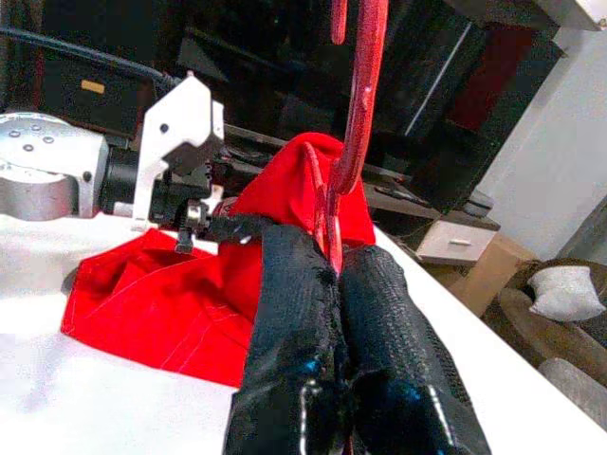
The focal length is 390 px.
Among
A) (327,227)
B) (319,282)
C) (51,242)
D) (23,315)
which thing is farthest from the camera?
(51,242)

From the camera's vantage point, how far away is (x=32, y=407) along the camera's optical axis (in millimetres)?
256

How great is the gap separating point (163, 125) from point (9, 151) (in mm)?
92

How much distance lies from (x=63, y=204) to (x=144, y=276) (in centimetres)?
14.6

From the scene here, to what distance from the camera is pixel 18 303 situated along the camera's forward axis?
0.32 m

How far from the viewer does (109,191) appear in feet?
0.85

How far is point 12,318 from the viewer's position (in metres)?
0.31

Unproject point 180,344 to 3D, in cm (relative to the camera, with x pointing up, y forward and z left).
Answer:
(-10.6, 34.6, 11.2)

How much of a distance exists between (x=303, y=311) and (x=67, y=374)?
298mm

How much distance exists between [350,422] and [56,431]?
0.27 meters

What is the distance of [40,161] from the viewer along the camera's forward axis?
233mm

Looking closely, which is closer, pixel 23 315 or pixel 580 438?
pixel 23 315

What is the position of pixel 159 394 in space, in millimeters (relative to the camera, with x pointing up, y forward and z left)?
(-130, 296, 112)

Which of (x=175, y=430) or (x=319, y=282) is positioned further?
(x=175, y=430)

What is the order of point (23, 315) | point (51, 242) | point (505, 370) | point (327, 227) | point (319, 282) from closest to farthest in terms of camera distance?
1. point (319, 282)
2. point (327, 227)
3. point (23, 315)
4. point (51, 242)
5. point (505, 370)

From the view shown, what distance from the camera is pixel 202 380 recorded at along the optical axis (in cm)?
32.3

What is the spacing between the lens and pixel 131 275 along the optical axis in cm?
37.1

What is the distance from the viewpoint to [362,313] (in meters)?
0.07

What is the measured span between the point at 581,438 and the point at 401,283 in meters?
0.59

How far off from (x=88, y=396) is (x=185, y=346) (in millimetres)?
87

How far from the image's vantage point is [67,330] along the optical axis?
0.31 meters

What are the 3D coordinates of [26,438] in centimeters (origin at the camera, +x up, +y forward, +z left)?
(-13.1, 23.9, 17.3)

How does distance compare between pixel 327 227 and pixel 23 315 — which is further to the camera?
pixel 23 315
